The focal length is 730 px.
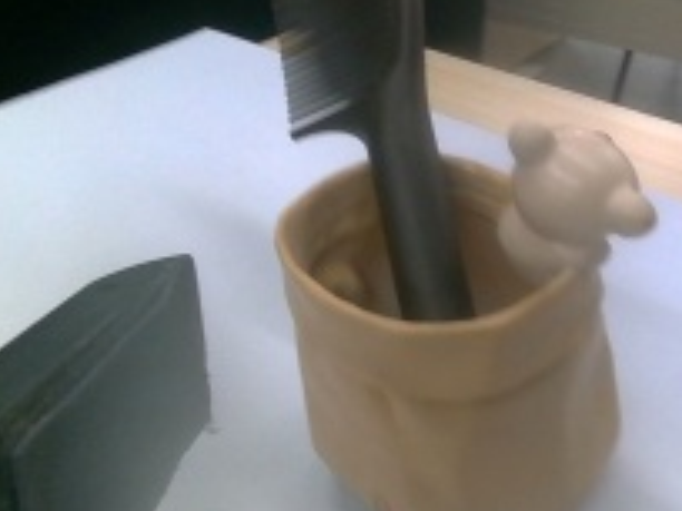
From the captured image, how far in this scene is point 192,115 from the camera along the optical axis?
42.2 centimetres

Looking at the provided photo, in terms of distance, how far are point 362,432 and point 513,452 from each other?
35 millimetres

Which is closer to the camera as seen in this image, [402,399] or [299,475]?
[402,399]

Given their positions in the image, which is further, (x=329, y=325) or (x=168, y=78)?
(x=168, y=78)

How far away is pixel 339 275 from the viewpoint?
0.648 feet

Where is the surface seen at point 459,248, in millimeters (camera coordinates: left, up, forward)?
(-31, 2, 185)

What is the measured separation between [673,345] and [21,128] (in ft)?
1.207

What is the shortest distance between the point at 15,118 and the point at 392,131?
335mm

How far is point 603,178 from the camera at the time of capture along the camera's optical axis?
139 mm

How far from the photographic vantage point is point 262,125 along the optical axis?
0.399 meters

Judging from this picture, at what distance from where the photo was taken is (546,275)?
150 millimetres

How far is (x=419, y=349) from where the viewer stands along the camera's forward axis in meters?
0.144

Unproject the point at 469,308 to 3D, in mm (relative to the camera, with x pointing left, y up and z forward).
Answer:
(-33, -13, 181)

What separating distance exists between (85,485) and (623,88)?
1.973m

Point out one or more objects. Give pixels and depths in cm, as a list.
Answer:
- tan pouch-shaped holder (456, 379): 14.5 cm

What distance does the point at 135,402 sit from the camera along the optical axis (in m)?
0.078

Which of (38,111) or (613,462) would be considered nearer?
(613,462)

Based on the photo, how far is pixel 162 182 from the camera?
0.365 meters
